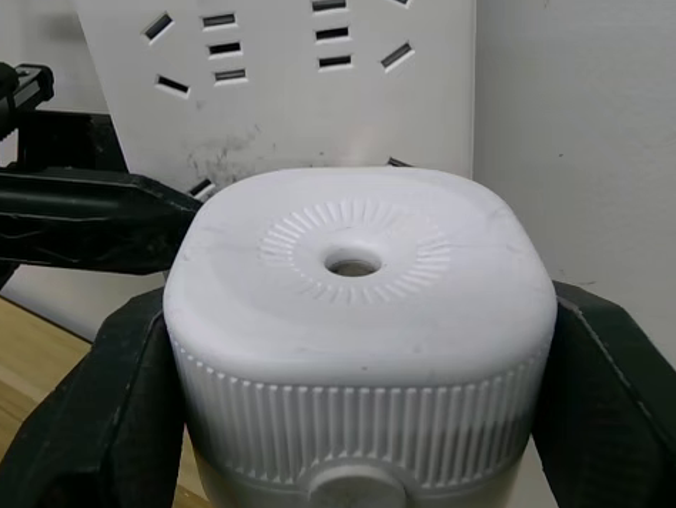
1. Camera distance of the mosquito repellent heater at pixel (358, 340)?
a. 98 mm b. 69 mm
b. 69 mm
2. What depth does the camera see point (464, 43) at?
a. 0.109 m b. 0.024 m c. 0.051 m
a. 0.109 m
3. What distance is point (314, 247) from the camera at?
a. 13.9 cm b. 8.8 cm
b. 8.8 cm
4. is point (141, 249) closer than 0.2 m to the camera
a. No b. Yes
b. Yes
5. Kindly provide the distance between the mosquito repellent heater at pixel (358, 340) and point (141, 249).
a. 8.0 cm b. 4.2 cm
a. 8.0 cm
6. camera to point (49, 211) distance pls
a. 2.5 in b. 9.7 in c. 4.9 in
c. 4.9 in
